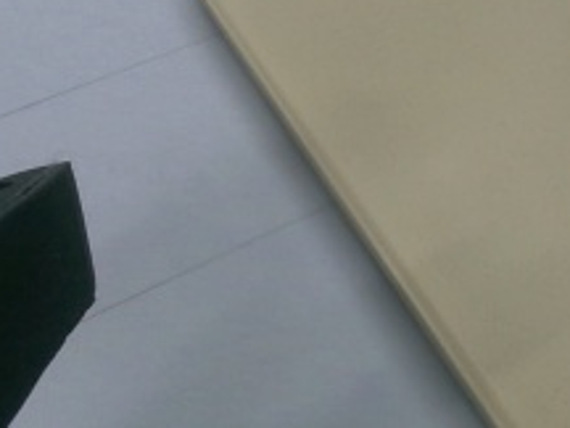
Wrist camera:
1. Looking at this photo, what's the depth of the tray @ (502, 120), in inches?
About 8.0 in from the camera.
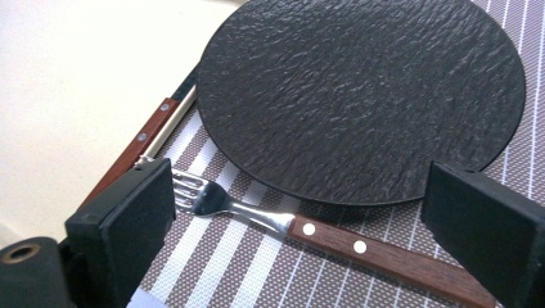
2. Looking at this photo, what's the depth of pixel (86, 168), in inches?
About 7.9 in from the camera.
